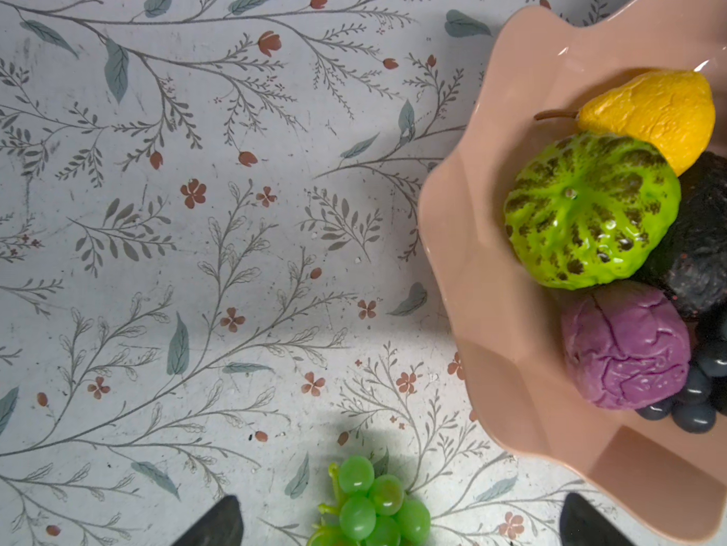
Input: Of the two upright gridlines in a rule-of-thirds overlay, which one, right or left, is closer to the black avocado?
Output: right
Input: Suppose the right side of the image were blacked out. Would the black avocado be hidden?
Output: yes
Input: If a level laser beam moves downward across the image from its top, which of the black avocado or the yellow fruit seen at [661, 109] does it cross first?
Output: the yellow fruit
